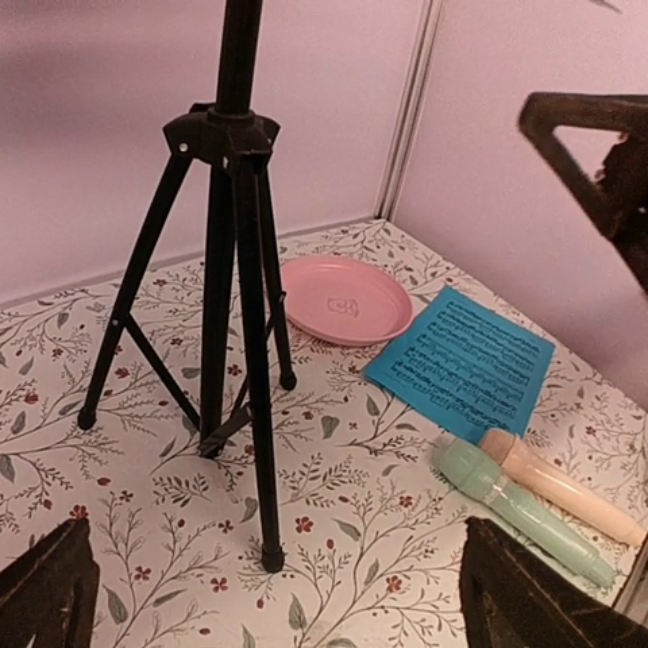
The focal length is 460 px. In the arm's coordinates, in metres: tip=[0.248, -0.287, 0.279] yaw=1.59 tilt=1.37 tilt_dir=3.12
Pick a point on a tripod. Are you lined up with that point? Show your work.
Tripod: pixel (222, 134)
Going straight down, the gripper lands: below the image
Offset right in the image ≈ -0.035 m
Offset up in the image ≈ 0.190 m
Image right, in the arm's axes = (cos(yaw), sin(yaw)) = (cos(1.59), sin(1.59)) = (-0.019, 1.000)
Image up, in the arm's axes = (-sin(yaw), cos(yaw)) = (-1.000, -0.019)
Move = offset right · image right + offset up · image up = -0.035 · (-0.019, 1.000) + 0.190 · (-1.000, -0.019) = (-0.189, -0.039) m
New position = tip + move = (0.248, -0.287) + (-0.189, -0.039) = (0.059, -0.326) m
Length of the move = √((-0.189)² + (-0.039)²) = 0.193 m
Lined up (within 0.02 m)? 0.193 ≥ 0.02, so no
